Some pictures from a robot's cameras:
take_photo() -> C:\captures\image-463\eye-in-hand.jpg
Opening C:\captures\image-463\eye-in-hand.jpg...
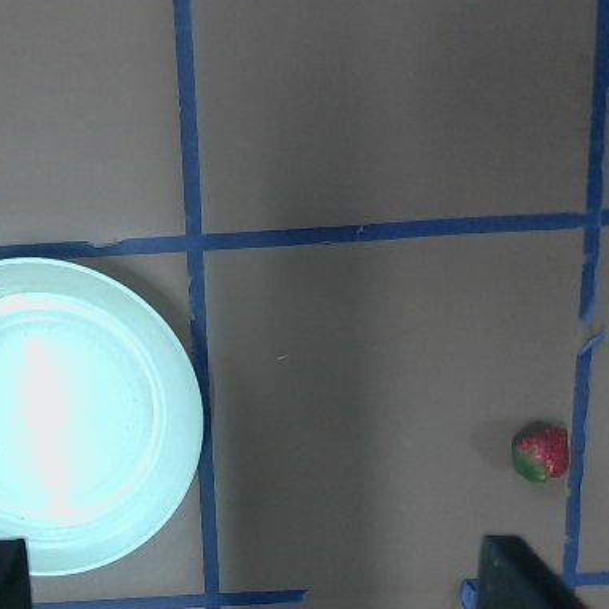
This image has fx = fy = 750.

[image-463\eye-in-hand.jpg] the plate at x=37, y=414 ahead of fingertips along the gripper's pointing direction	301 mm.
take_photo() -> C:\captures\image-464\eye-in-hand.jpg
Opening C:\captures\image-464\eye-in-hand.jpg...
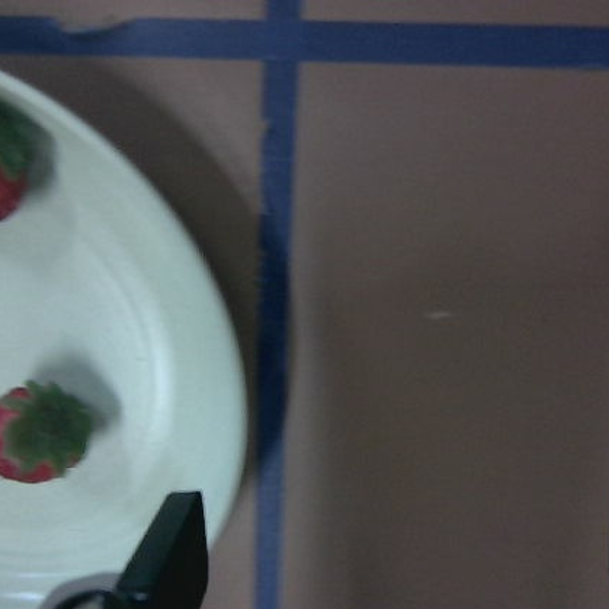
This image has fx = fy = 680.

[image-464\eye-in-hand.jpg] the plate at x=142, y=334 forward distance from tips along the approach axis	50 mm.
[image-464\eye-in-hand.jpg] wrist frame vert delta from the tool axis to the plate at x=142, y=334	Up by 32 mm.
